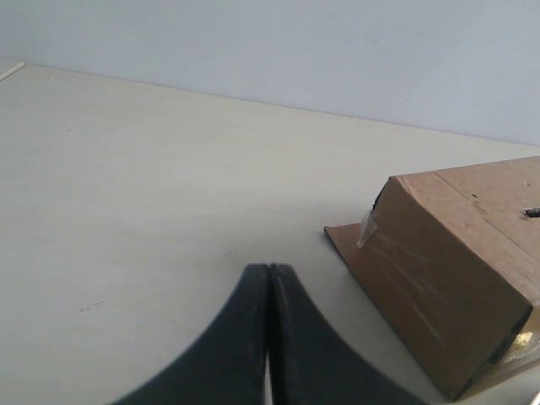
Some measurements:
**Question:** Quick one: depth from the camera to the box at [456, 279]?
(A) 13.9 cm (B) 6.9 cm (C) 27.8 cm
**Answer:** C

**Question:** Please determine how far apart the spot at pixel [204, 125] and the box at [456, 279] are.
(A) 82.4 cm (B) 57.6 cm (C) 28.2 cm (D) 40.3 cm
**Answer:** D

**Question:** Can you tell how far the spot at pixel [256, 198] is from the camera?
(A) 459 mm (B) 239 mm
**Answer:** A

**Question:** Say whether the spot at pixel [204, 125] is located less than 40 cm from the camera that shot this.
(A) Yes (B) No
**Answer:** B

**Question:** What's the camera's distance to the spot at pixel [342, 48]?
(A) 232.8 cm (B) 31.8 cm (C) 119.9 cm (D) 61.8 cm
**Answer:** D

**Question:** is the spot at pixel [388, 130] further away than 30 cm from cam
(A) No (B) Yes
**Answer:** B

